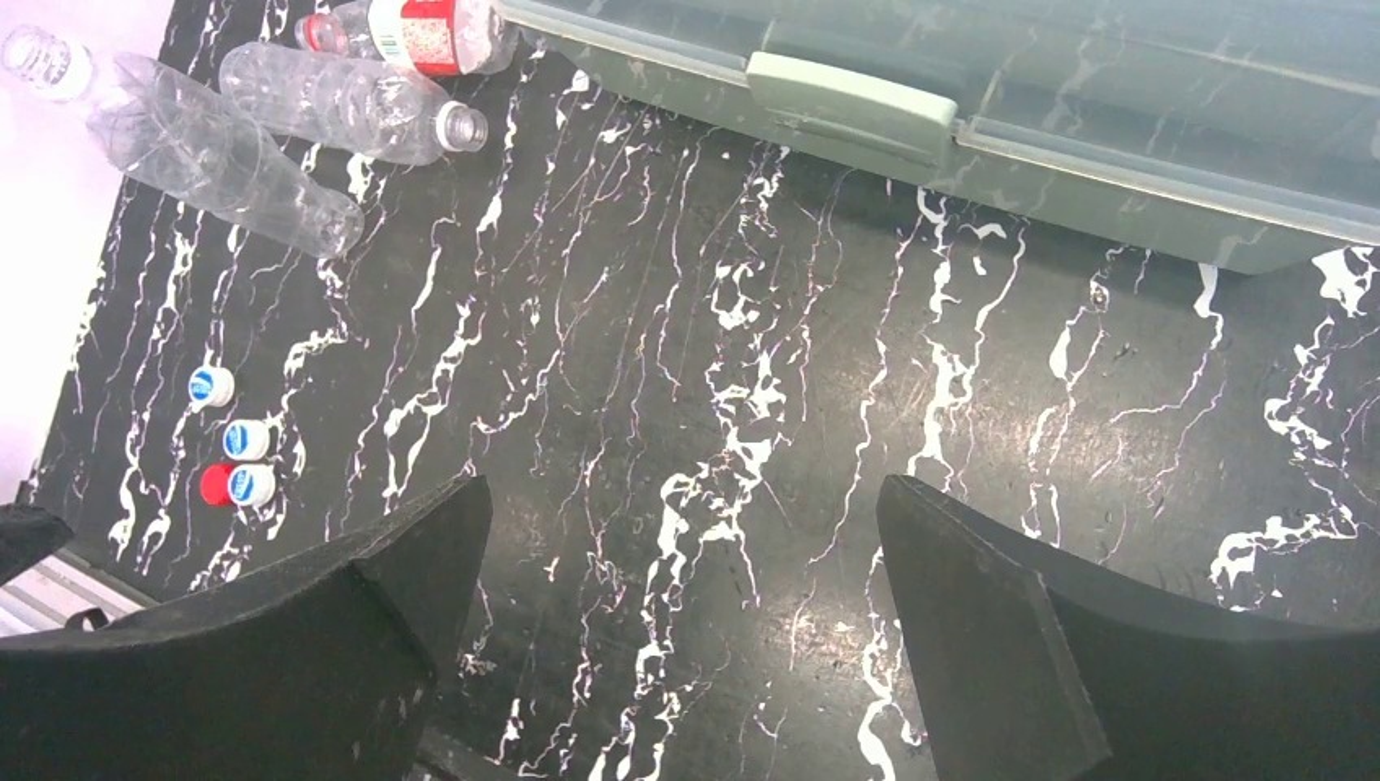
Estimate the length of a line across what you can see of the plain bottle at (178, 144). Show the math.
True size: about 6.4 cm
Edges: (157, 187), (206, 88)
Size in the image = sqrt((206 - 157)^2 + (187 - 88)^2) = 110 px
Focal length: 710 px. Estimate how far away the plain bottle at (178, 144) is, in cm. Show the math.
Depth = focal length * true size / size in the image = 710 * 6.4 / 110 = 41.3 cm
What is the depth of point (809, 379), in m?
0.412
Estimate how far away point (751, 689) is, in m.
0.406
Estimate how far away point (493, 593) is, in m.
0.463
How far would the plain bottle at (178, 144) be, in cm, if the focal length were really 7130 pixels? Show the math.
Depth = focal length * true size / size in the image = 7130 * 6.4 / 110 = 414.8 cm
